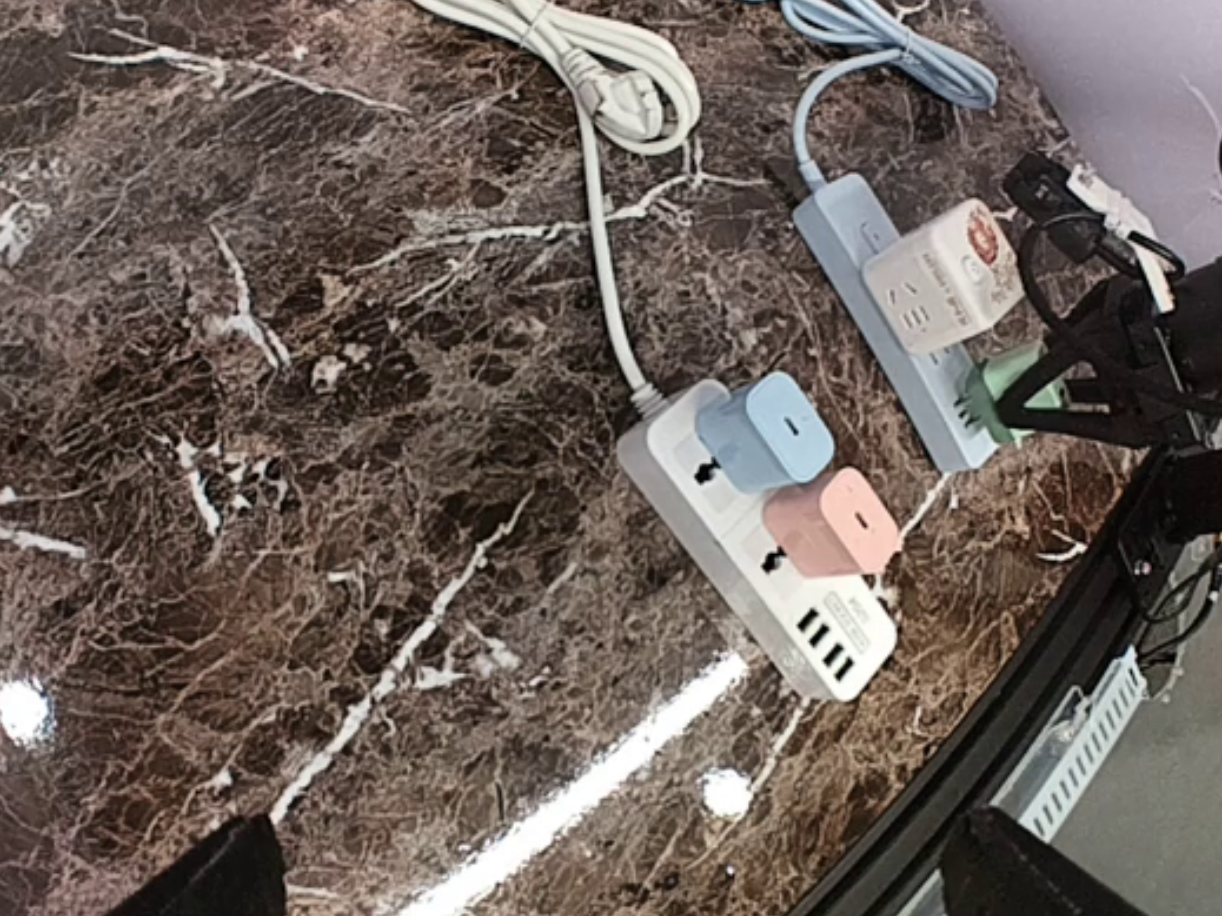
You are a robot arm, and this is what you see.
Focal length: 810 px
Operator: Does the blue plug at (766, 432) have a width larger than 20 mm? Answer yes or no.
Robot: Yes.
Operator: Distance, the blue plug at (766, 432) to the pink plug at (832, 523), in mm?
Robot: 45 mm.
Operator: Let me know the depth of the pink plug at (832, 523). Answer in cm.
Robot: 30.7 cm.
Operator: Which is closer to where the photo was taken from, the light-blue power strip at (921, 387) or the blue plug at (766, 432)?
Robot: The blue plug.
